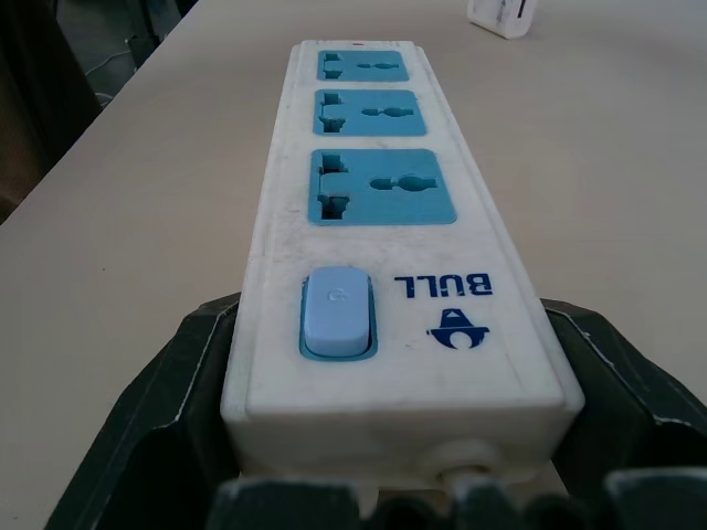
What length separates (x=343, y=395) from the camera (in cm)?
6.4

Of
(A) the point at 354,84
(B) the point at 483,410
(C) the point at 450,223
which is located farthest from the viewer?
(A) the point at 354,84

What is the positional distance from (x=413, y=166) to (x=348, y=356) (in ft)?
0.20

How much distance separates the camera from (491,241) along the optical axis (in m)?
0.09

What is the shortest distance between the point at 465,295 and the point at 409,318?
1.2cm

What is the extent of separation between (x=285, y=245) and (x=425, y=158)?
49mm

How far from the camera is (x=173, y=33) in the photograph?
1.048 ft

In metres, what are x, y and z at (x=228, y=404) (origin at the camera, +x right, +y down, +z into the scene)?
(-0.017, 0.020, 0.063)

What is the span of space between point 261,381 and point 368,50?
6.17 inches

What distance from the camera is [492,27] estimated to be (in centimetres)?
30.9

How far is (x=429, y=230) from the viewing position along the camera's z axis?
0.303 ft

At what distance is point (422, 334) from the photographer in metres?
0.07

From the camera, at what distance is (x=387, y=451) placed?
68 mm

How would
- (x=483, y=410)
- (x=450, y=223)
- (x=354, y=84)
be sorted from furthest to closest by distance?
(x=354, y=84), (x=450, y=223), (x=483, y=410)

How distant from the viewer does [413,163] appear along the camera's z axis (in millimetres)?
114

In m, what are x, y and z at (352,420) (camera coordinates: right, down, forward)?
(0.001, 0.023, 0.064)

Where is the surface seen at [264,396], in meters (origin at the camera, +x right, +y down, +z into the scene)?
(-0.012, 0.019, 0.064)

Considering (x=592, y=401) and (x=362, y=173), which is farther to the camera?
(x=362, y=173)

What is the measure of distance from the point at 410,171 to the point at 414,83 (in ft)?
0.20

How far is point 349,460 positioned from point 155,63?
0.29 m

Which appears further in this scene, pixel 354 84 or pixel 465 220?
pixel 354 84

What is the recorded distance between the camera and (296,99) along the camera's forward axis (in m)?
0.14

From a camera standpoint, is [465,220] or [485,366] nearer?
[485,366]
